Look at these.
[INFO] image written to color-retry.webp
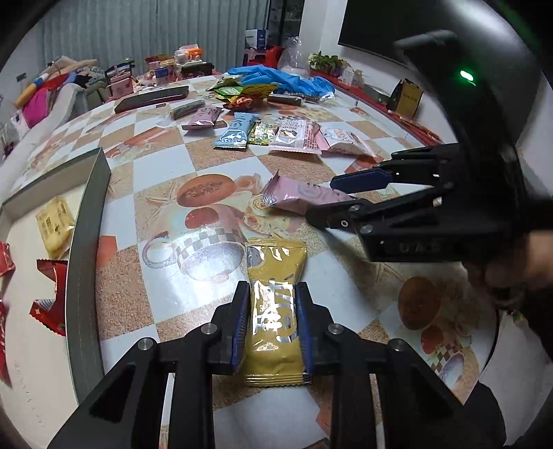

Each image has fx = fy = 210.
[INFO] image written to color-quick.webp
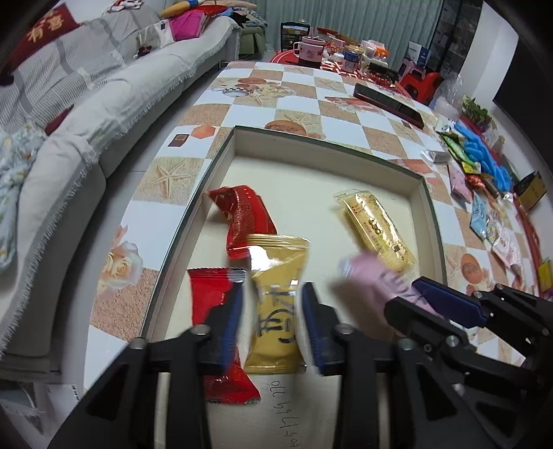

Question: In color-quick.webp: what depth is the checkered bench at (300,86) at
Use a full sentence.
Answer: The camera sees the checkered bench at (300,86) at a depth of 31.7 cm.

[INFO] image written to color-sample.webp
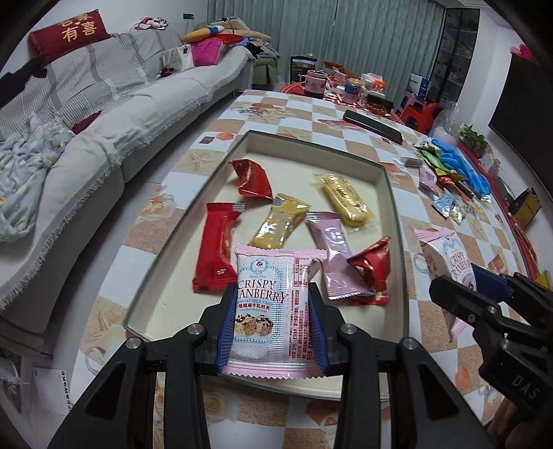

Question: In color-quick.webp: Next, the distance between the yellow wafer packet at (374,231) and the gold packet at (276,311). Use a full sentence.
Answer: In the real scene, the yellow wafer packet at (374,231) and the gold packet at (276,311) are separated by 10.5 cm, point to point.

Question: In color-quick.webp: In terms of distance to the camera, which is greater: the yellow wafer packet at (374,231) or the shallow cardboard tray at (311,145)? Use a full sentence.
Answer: Between the yellow wafer packet at (374,231) and the shallow cardboard tray at (311,145), the greater distance from the camera belongs to the shallow cardboard tray.

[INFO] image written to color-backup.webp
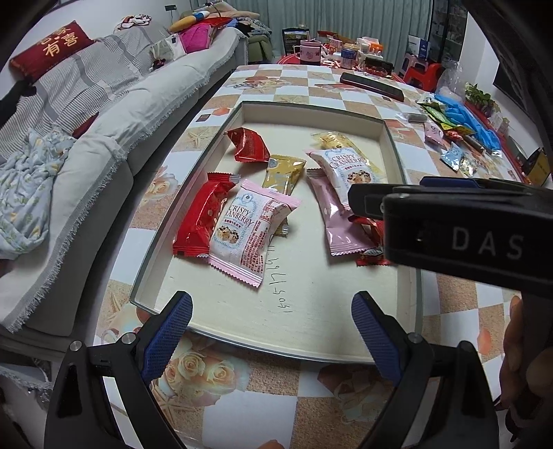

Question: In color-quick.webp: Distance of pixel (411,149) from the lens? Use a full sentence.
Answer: From the lens, pixel (411,149) is about 25.5 cm away.

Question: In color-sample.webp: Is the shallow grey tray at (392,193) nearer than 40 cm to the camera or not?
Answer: Yes

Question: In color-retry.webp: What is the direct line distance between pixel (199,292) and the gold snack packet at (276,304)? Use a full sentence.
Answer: The straight-line distance between pixel (199,292) and the gold snack packet at (276,304) is 4.9 cm.

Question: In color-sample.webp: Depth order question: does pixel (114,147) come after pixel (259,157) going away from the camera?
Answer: Yes

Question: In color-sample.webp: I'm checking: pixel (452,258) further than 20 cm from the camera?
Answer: No

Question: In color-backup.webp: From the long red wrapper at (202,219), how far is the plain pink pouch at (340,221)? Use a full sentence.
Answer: The Euclidean distance from the long red wrapper at (202,219) to the plain pink pouch at (340,221) measures 11.5 cm.

